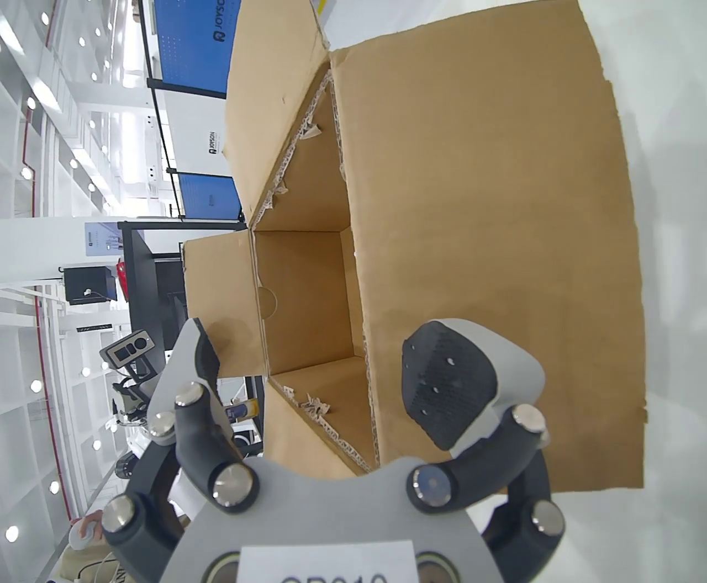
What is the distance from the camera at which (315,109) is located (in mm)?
172

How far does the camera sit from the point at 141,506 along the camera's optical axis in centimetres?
6.3

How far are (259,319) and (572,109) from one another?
392 millimetres

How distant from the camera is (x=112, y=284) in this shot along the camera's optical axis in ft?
9.02

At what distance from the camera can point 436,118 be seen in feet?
0.42

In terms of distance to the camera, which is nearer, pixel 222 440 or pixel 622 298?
pixel 222 440

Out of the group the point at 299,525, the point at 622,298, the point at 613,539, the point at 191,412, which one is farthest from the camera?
the point at 613,539

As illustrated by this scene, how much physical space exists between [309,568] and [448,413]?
0.06 metres

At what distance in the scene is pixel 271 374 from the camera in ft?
1.31

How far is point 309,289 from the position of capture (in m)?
0.44

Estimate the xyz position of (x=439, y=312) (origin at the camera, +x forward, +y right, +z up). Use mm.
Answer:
(129, 45, -11)

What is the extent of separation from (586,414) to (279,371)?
0.37 m

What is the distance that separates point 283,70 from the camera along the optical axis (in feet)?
0.59

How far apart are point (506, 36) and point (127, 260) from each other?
919 mm

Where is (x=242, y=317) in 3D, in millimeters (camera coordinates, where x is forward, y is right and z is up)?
(402, -155, -41)

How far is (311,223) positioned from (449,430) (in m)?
0.36

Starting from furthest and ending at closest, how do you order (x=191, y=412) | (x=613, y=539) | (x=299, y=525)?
(x=613, y=539) → (x=191, y=412) → (x=299, y=525)

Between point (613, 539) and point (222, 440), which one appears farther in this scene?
point (613, 539)

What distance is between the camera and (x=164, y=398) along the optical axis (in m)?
0.08

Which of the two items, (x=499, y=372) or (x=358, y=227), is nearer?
(x=499, y=372)

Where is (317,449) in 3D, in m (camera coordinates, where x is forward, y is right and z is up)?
(0.216, -0.022, -0.128)

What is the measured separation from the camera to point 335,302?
46.1cm

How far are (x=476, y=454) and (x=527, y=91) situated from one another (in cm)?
15.2
